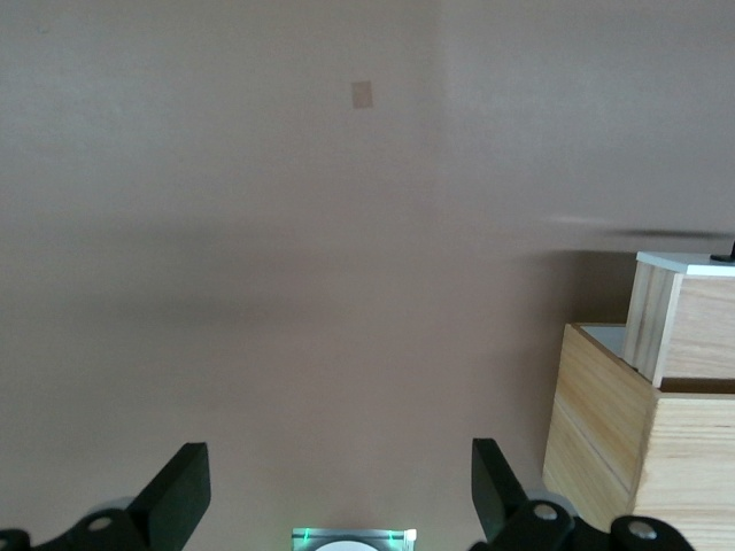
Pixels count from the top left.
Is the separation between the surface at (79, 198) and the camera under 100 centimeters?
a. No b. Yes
b
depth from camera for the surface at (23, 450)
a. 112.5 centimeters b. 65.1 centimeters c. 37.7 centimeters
b
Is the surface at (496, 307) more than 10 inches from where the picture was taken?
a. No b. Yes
b
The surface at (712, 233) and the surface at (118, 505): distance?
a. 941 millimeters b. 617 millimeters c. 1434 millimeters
a
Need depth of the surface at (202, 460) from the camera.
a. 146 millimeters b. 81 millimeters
a
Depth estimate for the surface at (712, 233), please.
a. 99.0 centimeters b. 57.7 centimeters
b
